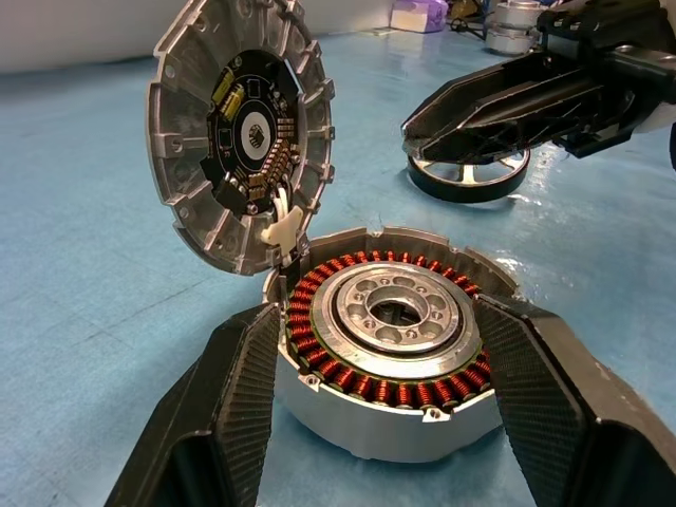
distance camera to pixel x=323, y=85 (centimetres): 15.8
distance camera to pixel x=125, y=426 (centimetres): 13.5
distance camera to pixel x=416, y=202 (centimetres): 28.8
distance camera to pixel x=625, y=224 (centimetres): 28.3
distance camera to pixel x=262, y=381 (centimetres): 9.0
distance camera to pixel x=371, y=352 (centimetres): 13.4
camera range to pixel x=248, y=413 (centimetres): 7.7
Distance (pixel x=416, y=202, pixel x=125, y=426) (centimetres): 21.7
